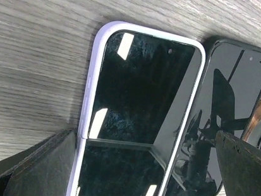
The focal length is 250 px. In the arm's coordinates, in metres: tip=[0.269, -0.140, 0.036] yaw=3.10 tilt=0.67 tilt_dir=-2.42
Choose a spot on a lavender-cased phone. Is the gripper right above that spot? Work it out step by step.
Lavender-cased phone: at (131, 135)
Going straight down, the gripper lands at: (134, 125)
Offset right in the image ~ -0.002 m
Offset up in the image ~ -0.007 m
Image right, in the arm's axes = (cos(yaw), sin(yaw)) = (cos(3.10), sin(3.10)) = (-0.999, 0.042)
Image up, in the arm's axes = (-sin(yaw), cos(yaw)) = (-0.042, -0.999)
Move = offset right * image right + offset up * image up = -0.002 * (-0.999, 0.042) + (-0.007) * (-0.042, -0.999) = (0.002, 0.007) m
New position = tip + move = (0.269, -0.140) + (0.002, 0.007) = (0.271, -0.133) m
Distance to move = sqrt(0.002**2 + 0.007**2) = 0.007 m
Lined up (within 0.02 m)? 0.007 < 0.02, so yes
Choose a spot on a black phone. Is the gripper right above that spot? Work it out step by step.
Black phone: at (223, 123)
Going straight down, the gripper lands at: (134, 125)
Offset right in the image ~ 0.084 m
Offset up in the image ~ -0.021 m
Image right, in the arm's axes = (cos(yaw), sin(yaw)) = (cos(3.10), sin(3.10)) = (-0.999, 0.042)
Image up, in the arm's axes = (-sin(yaw), cos(yaw)) = (-0.042, -0.999)
Move = offset right * image right + offset up * image up = 0.084 * (-0.999, 0.042) + (-0.021) * (-0.042, -0.999) = (-0.083, 0.025) m
New position = tip + move = (0.269, -0.140) + (-0.083, 0.025) = (0.186, -0.115) m
Distance to move = sqrt((-0.083)**2 + 0.025**2) = 0.087 m
Lined up (within 0.02 m)? 0.087 >= 0.02, so no
